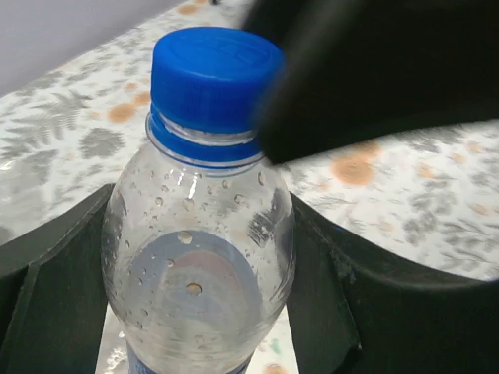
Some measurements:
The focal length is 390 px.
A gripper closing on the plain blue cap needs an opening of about 2.4 centimetres.
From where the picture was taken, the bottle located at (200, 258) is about 9.4 centimetres away.
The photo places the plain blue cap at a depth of 7.6 centimetres.
